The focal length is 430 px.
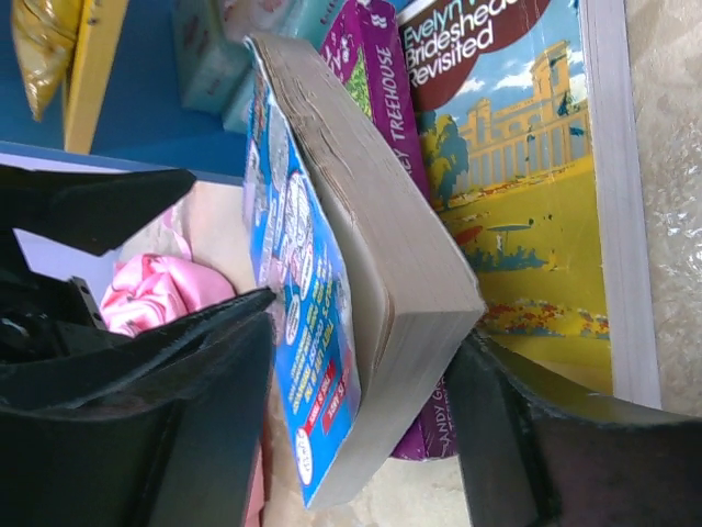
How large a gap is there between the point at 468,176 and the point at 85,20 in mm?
190

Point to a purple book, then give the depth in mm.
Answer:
[378,65], 183 mm

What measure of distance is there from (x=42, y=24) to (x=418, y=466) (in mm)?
292

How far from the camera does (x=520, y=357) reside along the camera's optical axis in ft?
0.329

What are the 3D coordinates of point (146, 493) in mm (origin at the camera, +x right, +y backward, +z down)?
(-32, -65, 34)

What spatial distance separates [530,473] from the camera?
7.2cm

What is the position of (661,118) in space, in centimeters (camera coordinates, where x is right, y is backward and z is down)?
(10.1, -14.3, -5.1)

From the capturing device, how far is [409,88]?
190 millimetres

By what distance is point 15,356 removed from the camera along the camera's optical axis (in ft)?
0.584

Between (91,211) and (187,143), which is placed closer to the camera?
(91,211)

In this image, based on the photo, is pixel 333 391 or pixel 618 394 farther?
pixel 333 391

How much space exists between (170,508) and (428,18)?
0.205 m

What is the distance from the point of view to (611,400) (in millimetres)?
75

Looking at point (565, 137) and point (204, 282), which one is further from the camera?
point (204, 282)

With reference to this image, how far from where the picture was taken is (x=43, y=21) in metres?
0.209

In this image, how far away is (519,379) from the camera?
0.283 feet

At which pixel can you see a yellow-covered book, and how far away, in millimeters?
(516, 164), 156 millimeters

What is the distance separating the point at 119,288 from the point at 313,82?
49.5cm

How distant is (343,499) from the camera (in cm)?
17.9
